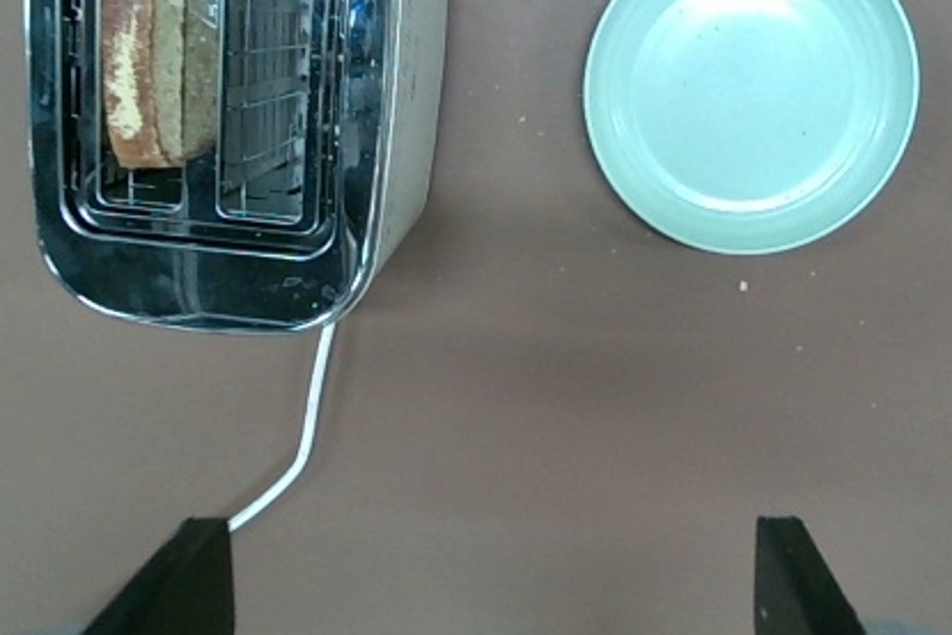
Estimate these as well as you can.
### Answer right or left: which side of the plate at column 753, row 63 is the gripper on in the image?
left

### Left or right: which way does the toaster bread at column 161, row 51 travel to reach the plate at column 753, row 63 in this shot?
right

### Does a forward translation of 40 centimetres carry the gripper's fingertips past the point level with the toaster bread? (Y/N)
Y

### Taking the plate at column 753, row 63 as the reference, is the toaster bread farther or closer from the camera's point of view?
closer

